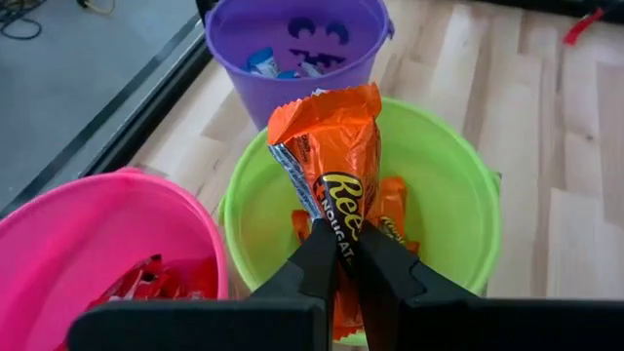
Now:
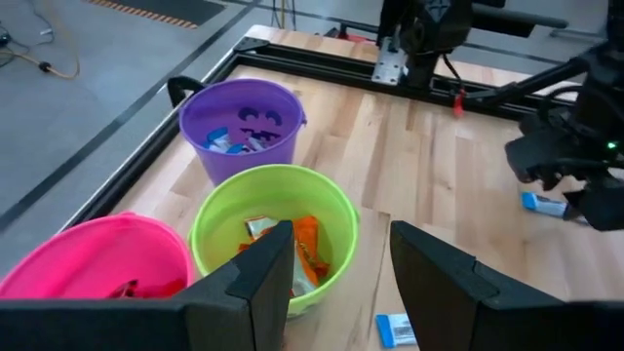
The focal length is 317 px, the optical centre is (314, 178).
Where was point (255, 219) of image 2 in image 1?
hidden
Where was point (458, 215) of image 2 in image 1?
[607, 179]
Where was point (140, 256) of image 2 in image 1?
[159, 227]
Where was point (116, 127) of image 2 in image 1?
[154, 66]
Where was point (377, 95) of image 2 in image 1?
[474, 4]
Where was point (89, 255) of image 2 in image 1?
[86, 226]
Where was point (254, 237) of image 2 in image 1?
[315, 203]
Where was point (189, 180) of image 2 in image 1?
[225, 120]
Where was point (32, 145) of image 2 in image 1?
[78, 85]
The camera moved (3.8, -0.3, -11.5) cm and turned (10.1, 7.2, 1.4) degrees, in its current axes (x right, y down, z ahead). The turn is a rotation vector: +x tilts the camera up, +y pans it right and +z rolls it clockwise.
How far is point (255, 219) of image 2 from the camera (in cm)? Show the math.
In image 1: hidden, so can't triangulate
Depth ≈ 36.1 cm
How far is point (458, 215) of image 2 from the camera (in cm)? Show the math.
In image 1: (607, 179)
Lens distortion: small
Corrected for the turn = (607, 179) rotated by (-10.1, -7.2, -1.4) degrees = (544, 227)
Shift in x = 544 − 458 = 86 px
Pixels from centre = 544 − 314 = 230 px
Depth = (focal length × move right − pixels from centre × move ahead) ÷ shift = (317 × 3.8 − 230 × (-11.5)) ÷ 86 = (1204.6 − (-2645)) ÷ 86 = 3849.6 ÷ 86 = 44.8 cm
